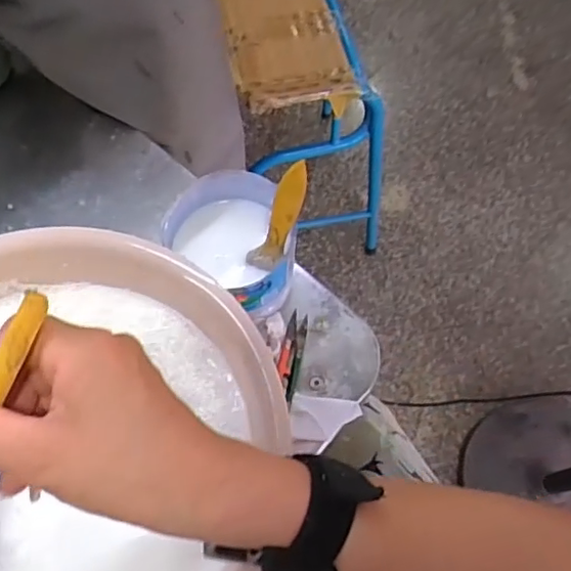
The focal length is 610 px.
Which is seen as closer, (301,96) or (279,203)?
(279,203)

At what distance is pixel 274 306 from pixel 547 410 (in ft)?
2.85

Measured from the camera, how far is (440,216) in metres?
1.44

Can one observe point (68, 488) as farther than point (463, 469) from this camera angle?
No

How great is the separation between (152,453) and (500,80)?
5.381ft

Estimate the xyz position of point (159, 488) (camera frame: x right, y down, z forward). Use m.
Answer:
(-0.050, 0.081, 0.243)

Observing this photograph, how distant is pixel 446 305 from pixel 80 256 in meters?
1.03

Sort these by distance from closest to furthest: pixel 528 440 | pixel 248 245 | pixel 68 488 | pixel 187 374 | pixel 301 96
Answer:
pixel 68 488 → pixel 187 374 → pixel 248 245 → pixel 301 96 → pixel 528 440

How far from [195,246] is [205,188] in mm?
48

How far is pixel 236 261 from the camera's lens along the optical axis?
1.667 ft

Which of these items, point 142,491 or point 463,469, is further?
point 463,469

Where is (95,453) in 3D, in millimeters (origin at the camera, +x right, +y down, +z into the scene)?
(-75, 66, 240)

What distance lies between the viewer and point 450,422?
4.035 feet

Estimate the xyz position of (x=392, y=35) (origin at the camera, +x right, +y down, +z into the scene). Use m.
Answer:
(0.296, -0.693, 1.687)

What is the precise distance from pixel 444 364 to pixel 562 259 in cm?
38.5

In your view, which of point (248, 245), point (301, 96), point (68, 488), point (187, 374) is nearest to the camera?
point (68, 488)

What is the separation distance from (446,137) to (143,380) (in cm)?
143.0

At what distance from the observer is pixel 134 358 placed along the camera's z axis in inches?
10.52

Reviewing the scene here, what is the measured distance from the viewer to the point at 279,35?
0.98 meters

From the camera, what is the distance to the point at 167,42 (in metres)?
0.58

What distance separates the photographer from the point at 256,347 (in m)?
0.41

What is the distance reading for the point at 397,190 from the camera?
1482mm

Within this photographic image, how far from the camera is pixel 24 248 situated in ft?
1.46
